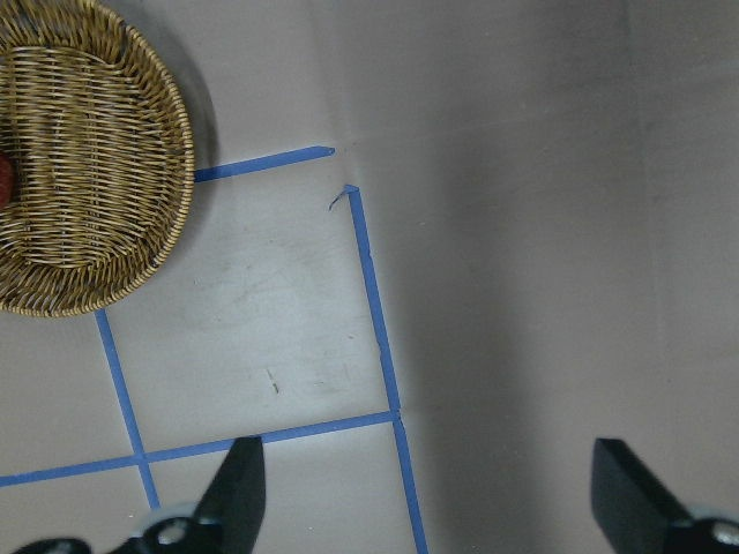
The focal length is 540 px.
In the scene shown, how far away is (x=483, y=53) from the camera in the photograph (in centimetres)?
42.4

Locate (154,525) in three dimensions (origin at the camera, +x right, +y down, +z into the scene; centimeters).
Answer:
(-4.3, 4.7, 10.2)

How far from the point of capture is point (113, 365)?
0.48m

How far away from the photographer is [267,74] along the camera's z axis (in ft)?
1.41

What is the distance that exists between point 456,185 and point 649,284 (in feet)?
0.61

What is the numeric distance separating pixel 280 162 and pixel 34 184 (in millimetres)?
206

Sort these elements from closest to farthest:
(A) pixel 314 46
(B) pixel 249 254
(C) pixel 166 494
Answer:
(A) pixel 314 46
(B) pixel 249 254
(C) pixel 166 494

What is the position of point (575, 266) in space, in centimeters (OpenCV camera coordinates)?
(16.6, -0.9, 45.7)

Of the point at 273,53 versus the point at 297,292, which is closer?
the point at 273,53

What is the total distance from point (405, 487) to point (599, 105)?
0.37 meters

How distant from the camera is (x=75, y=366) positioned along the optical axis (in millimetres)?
483

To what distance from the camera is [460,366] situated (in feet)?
1.56

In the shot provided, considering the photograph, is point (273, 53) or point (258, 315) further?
point (258, 315)

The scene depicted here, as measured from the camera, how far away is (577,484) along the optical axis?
0.50 meters

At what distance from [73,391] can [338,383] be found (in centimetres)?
24.2

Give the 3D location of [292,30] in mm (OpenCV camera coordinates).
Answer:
(-68, -193, 423)

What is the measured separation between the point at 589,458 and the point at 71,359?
1.568 feet

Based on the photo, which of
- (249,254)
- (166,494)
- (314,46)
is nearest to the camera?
(314,46)

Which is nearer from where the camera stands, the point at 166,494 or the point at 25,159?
the point at 25,159

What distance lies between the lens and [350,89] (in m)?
0.43

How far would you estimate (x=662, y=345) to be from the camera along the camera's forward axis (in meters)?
0.47

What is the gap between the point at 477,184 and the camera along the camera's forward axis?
44.5 cm

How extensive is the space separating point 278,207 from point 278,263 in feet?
0.16
